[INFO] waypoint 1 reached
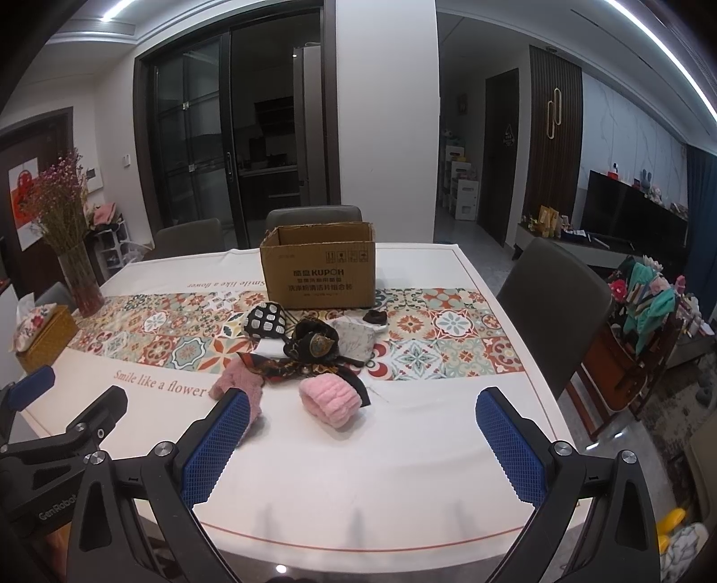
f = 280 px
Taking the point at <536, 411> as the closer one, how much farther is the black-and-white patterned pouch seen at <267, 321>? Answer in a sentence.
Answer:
Relative to the camera, the black-and-white patterned pouch seen at <267, 321> is deeper than the point at <536, 411> by 149 mm.
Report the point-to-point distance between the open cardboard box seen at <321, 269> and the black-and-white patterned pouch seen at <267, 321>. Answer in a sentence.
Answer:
The distance from the open cardboard box seen at <321, 269> to the black-and-white patterned pouch seen at <267, 321> is 146 mm.
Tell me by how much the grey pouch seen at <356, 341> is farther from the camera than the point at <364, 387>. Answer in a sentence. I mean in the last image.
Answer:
The grey pouch seen at <356, 341> sits deeper in the scene than the point at <364, 387>, by 65 mm.
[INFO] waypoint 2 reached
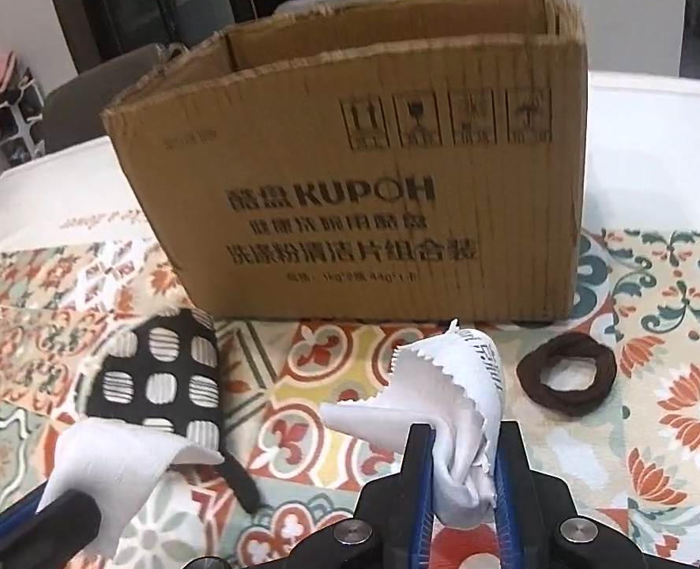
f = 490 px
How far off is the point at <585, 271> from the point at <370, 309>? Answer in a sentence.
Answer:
As the crow flies, the point at <370, 309> to the point at <585, 271> is 130 mm.
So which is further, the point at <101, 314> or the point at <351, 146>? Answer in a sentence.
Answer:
Of the point at <101, 314> and the point at <351, 146>, the one sitting further away is the point at <101, 314>.
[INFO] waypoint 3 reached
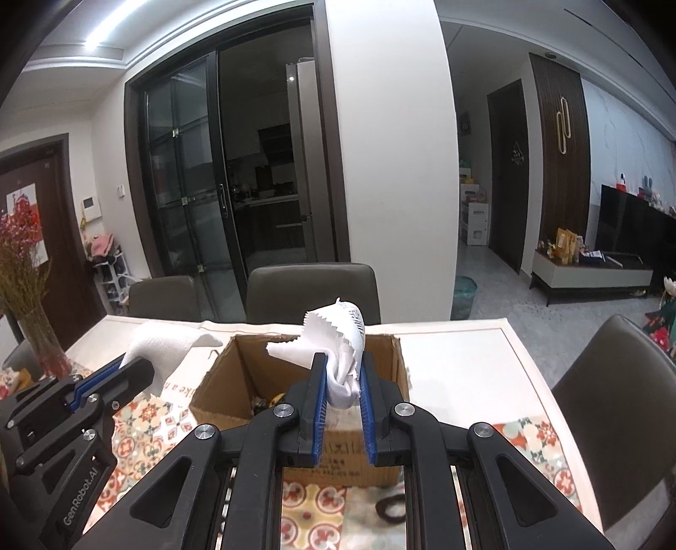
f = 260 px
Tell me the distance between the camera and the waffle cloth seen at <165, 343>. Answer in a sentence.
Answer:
The waffle cloth seen at <165, 343> has a depth from the camera of 126 mm.
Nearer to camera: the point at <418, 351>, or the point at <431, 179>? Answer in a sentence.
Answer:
From the camera's viewpoint, the closer of the point at <418, 351> and the point at <431, 179> is the point at <418, 351>.
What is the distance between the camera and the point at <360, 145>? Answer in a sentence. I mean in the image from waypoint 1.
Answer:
The distance between the lens and the point at <360, 145> is 1415 mm.
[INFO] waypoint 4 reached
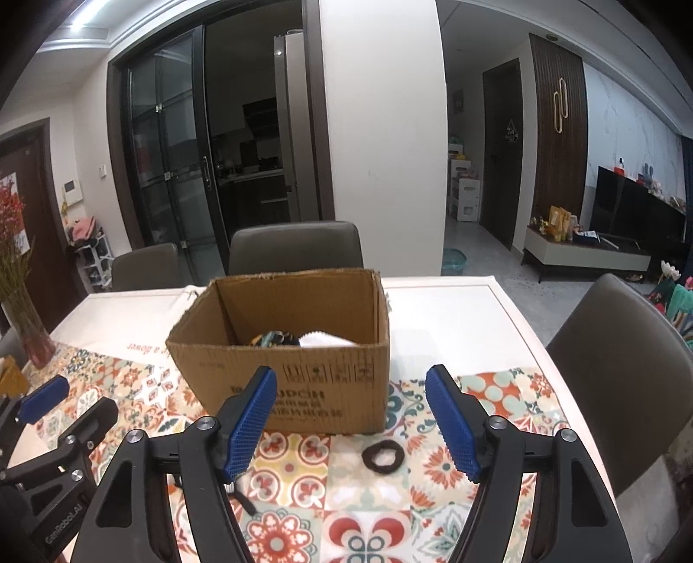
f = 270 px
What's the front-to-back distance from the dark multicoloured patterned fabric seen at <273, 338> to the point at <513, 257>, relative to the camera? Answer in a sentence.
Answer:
From the camera, the point at <513, 257> is more distant than the dark multicoloured patterned fabric seen at <273, 338> by 2042 mm.
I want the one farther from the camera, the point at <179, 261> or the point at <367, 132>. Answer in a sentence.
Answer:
Between the point at <179, 261> and the point at <367, 132>, the greater distance from the camera belongs to the point at <367, 132>.
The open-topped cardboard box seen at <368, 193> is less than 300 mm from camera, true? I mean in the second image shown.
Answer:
yes
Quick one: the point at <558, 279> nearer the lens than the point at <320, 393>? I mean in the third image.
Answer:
no
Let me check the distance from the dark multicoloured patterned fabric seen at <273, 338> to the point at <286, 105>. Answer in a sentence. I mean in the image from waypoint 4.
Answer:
From the dark multicoloured patterned fabric seen at <273, 338> to the point at <286, 105> it is 1534 mm.
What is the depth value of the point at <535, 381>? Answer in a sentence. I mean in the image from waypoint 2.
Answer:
In camera coordinates, the point at <535, 381> has a depth of 212 mm.
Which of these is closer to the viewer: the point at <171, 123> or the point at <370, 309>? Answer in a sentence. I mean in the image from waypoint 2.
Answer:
Between the point at <171, 123> and the point at <370, 309>, the lens is nearest to the point at <171, 123>.
